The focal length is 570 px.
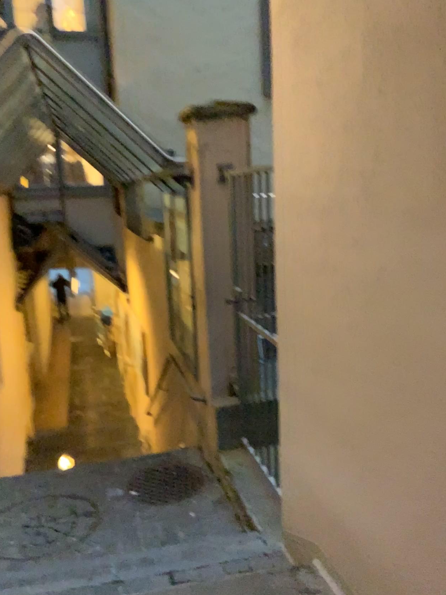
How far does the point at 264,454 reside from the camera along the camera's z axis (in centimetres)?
350

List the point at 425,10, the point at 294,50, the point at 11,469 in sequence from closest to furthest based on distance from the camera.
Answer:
the point at 425,10
the point at 294,50
the point at 11,469

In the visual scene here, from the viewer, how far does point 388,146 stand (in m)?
1.37

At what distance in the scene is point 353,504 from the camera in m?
1.73

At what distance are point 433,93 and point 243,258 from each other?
2.34 meters

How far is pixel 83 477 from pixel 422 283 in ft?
10.4

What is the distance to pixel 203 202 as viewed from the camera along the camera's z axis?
3604mm

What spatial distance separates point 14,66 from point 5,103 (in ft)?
1.09

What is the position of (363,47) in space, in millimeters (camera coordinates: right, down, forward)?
(355, -630, 1444)

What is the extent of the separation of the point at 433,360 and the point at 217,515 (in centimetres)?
230

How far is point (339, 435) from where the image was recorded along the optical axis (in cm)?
179

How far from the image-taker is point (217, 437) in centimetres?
366

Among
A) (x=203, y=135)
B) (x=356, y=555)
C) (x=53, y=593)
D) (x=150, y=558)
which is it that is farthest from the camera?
(x=203, y=135)

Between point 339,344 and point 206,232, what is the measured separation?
2.01 m

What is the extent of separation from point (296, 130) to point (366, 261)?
59cm

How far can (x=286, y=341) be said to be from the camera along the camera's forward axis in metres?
2.22

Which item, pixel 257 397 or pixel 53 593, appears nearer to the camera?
pixel 53 593

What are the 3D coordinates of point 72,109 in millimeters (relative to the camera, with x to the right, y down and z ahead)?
(-1075, -1346, 4093)

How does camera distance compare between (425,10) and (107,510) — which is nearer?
(425,10)

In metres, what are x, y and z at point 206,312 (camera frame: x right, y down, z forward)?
(-0.11, 0.09, 3.63)

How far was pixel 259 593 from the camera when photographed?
6.15ft

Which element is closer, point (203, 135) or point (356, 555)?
point (356, 555)

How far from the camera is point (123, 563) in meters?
2.54
